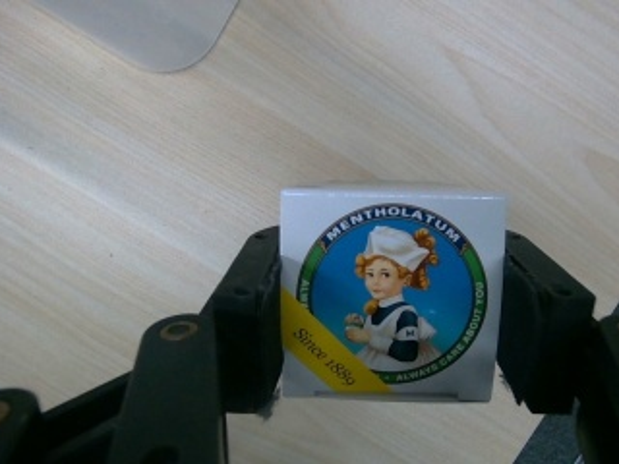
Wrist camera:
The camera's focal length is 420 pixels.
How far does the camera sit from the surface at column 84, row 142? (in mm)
209 mm
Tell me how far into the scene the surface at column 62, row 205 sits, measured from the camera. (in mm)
213 mm
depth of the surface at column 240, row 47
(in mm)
201 mm
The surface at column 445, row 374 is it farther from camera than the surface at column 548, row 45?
no
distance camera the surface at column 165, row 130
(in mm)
207 mm
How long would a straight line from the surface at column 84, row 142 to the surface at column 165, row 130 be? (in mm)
39 mm
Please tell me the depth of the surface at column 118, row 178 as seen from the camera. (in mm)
210 mm
